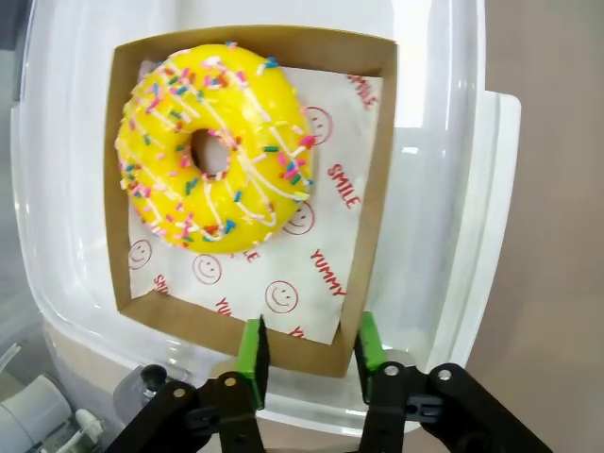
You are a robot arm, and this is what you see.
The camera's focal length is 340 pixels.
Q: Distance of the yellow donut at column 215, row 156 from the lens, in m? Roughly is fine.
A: 0.15 m
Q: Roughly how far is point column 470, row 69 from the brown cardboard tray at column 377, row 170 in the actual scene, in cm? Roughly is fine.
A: 6 cm
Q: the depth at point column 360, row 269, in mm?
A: 145 mm
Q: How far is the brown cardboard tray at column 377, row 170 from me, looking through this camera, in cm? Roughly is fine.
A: 14 cm
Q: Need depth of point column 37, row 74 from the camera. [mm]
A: 177 mm
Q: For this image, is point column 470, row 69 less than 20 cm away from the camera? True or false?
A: True
